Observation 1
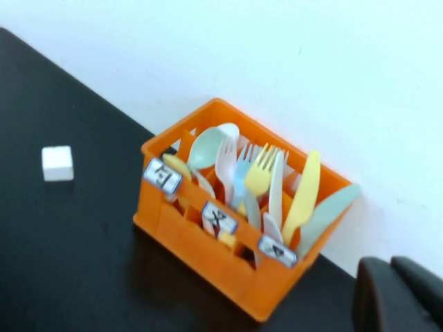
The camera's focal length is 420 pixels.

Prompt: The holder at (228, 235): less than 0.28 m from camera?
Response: no

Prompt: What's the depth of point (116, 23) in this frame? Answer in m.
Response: I'd say 0.558 m.

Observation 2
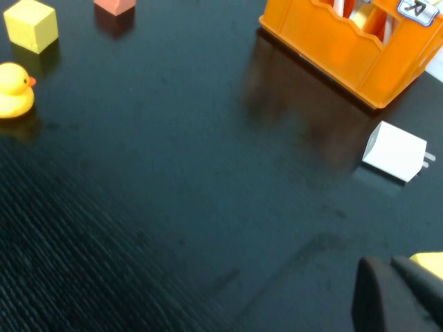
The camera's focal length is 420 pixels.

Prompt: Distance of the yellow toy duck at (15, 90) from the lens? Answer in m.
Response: Maybe 0.374 m.

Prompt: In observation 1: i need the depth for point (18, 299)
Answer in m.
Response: Maybe 0.420 m.

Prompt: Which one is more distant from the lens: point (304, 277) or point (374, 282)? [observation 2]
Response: I think point (304, 277).

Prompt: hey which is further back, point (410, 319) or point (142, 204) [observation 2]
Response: Looks like point (142, 204).

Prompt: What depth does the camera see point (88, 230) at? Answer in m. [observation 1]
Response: Its depth is about 0.491 m.

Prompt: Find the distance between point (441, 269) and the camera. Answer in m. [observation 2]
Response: Approximately 0.349 m.

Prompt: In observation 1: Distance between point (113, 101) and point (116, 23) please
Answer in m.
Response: Roughly 0.125 m.

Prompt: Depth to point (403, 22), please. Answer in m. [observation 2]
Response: That's 0.426 m.

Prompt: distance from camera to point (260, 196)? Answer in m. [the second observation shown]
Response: It's about 0.397 m away.

